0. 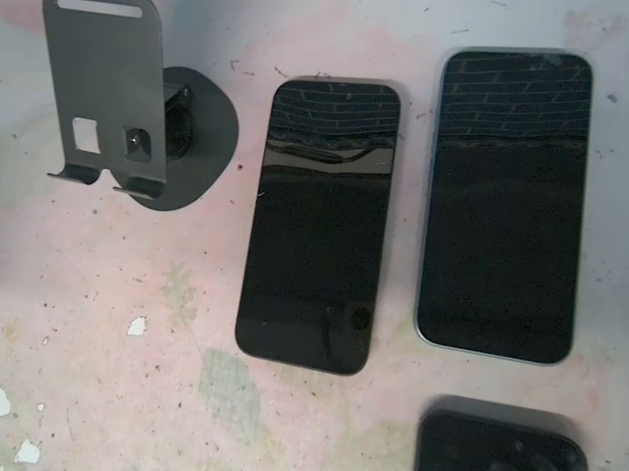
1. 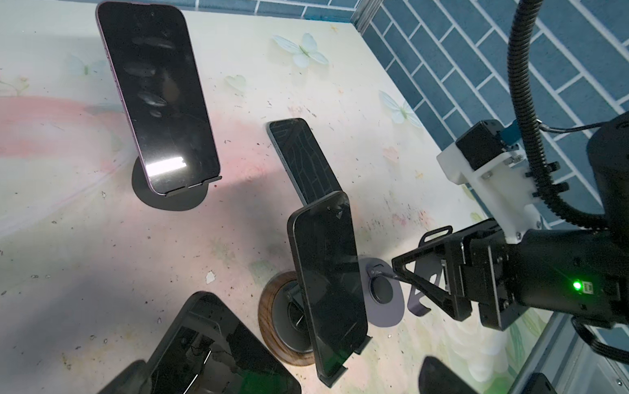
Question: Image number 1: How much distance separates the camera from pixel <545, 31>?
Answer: 515 mm

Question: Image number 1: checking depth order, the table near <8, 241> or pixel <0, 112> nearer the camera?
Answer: The table near <8, 241>

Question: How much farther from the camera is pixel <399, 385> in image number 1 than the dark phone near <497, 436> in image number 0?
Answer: 120 mm

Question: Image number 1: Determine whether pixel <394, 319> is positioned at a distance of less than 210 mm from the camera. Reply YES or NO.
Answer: NO

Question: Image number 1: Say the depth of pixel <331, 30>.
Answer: 643 mm

